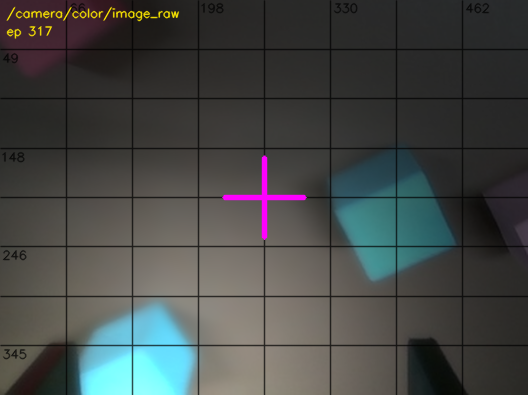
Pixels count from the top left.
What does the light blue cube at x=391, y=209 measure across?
62mm wide.
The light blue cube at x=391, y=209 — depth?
Somewhere near 355mm.
